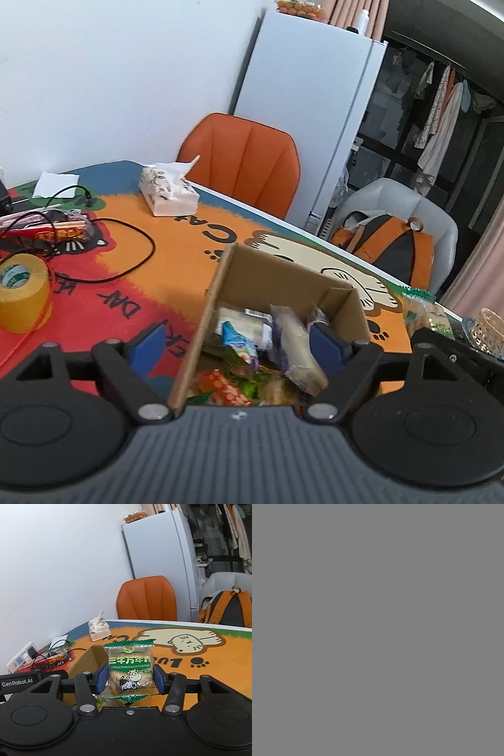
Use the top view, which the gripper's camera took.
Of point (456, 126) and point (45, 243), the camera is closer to point (45, 243).
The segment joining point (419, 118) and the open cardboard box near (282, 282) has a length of 2540 mm.
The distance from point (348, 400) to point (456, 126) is 3524 mm.
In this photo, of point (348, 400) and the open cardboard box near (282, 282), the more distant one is the open cardboard box near (282, 282).
